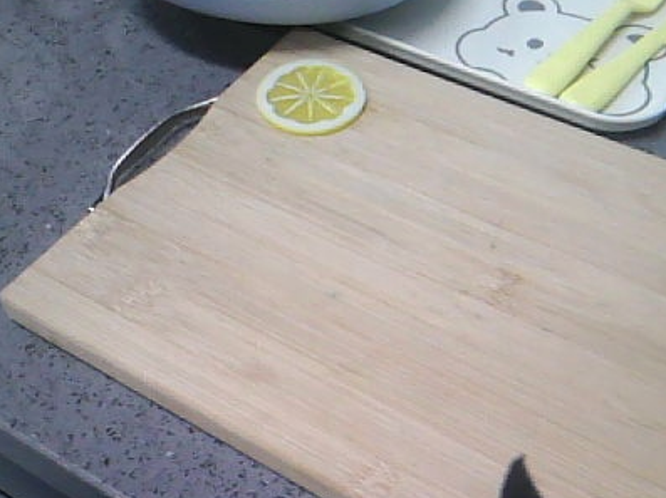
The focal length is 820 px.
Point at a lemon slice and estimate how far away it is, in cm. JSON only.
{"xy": [311, 96], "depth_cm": 43.4}
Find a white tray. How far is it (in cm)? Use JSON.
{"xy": [494, 14], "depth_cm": 50.7}
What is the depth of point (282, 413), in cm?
32.6
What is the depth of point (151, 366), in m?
0.340
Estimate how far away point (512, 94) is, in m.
0.445
